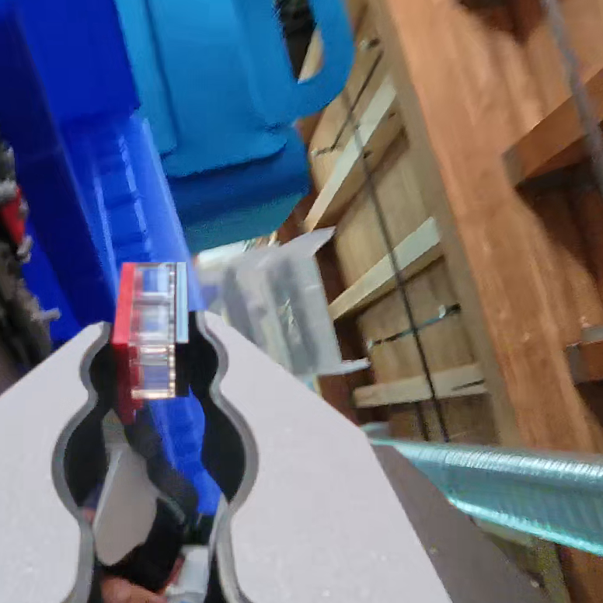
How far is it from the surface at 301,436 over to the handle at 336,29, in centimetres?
Best guess: 64.1 cm.
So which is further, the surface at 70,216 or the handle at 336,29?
The handle at 336,29 lies farther out.
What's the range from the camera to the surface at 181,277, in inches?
It's 5.7 in away.
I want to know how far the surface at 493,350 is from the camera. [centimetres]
I'd estimate 412.4 cm.
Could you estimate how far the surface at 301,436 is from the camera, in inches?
The camera is 3.8 in from the surface at 301,436.
